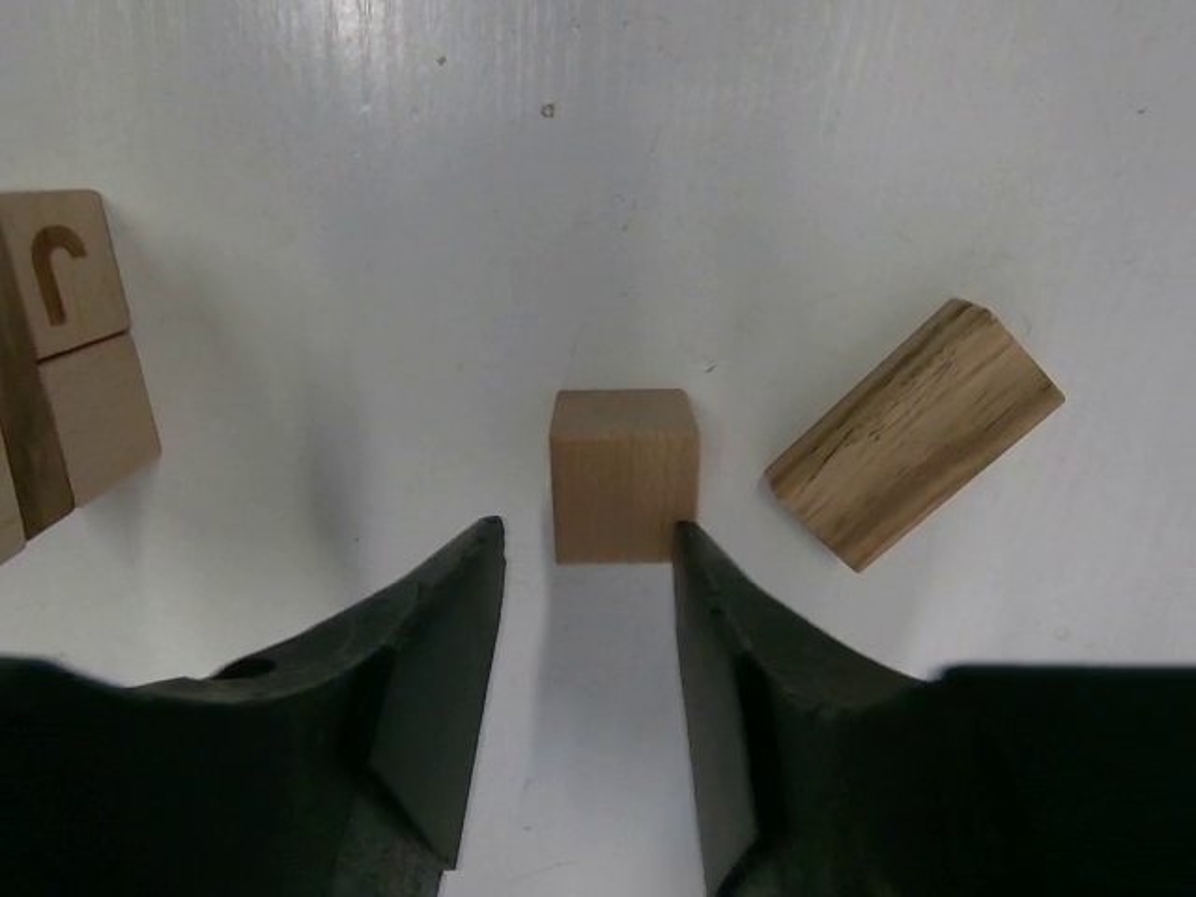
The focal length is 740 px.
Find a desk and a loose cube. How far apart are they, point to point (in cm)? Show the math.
Desk: pixel (841, 187), depth ≈ 15.4 cm
Loose cube: pixel (626, 473), depth ≈ 14.8 cm
Offset in the image plane ≈ 7.5 cm
Depth offset = 15.4 - 14.8 = 0.6 cm
Distance = sqrt(offset in the image plane^2 + depth offset^2) = sqrt(7.5^2 + 0.6^2) = 7.5 cm
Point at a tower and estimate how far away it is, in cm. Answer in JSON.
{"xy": [56, 357], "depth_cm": 14.0}
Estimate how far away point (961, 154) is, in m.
0.152
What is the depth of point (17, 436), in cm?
13.0
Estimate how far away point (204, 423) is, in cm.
17.2
